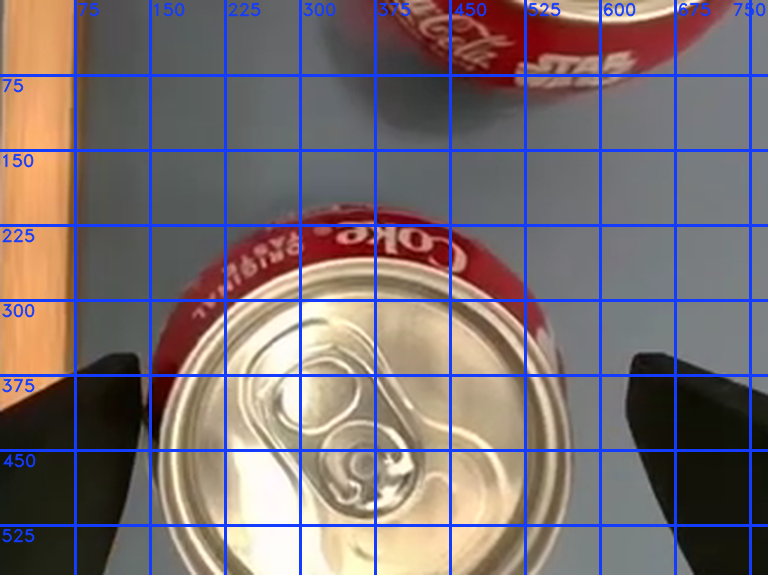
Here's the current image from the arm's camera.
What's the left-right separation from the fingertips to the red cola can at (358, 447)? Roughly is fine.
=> Left 5 millimeters.
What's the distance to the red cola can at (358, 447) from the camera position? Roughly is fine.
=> 95 millimeters.
